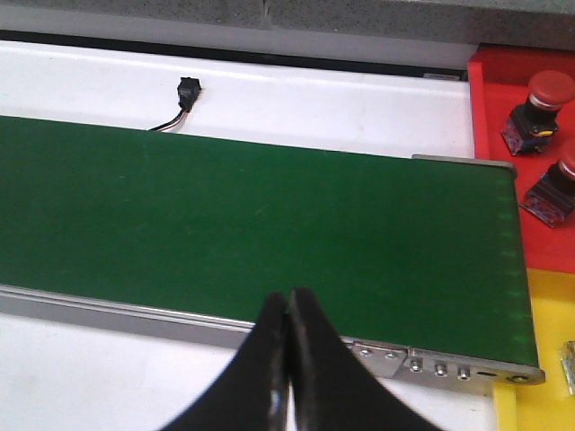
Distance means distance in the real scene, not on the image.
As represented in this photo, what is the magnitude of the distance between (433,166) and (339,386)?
0.972 feet

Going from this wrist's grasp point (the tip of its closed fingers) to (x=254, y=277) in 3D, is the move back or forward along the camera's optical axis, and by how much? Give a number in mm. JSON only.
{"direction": "forward", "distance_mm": 182}

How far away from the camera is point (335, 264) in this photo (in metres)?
0.302

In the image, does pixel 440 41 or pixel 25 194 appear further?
pixel 440 41

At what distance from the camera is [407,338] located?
274mm

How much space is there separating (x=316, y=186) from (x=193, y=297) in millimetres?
121

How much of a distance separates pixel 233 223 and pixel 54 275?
126 mm

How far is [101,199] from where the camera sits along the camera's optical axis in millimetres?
338

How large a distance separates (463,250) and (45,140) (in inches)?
13.37

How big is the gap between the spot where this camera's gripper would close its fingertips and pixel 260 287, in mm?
181

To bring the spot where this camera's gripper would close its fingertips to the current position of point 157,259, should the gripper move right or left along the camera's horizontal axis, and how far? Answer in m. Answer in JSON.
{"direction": "left", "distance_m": 0.091}

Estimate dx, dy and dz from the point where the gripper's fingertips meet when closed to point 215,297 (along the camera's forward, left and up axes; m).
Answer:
(0.176, 0.049, -0.029)

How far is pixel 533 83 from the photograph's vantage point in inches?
14.79

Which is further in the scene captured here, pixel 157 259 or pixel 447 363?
pixel 157 259

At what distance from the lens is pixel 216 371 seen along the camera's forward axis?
1.091ft

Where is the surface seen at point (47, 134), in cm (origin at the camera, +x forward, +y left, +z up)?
(37.6, 20.0, 6.0)

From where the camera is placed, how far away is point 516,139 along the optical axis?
414 mm

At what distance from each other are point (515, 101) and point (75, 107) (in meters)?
0.469

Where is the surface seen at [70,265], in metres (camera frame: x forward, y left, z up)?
(0.309, 0.148, -0.042)

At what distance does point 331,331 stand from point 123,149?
0.316 meters

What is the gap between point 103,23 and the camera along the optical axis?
517 millimetres

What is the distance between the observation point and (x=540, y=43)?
42.4 cm

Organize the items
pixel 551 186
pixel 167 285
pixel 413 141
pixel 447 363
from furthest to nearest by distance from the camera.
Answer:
pixel 413 141, pixel 551 186, pixel 167 285, pixel 447 363

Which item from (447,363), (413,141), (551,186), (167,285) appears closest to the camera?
(447,363)

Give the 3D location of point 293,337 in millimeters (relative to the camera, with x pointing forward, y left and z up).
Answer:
(89, -2, -26)

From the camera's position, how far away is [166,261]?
307 millimetres

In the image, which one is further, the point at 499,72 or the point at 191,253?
the point at 499,72
